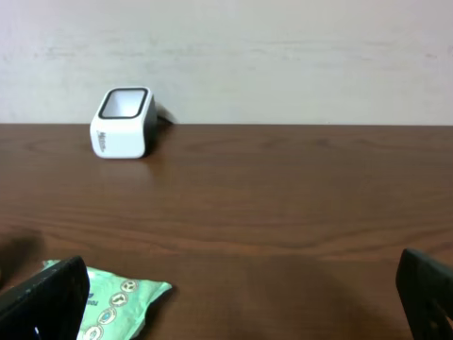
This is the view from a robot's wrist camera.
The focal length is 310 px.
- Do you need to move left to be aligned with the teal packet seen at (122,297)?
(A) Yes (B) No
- (A)
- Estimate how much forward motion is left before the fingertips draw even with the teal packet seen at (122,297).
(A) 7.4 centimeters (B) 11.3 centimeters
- (B)
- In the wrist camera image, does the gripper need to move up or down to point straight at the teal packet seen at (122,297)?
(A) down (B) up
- (A)
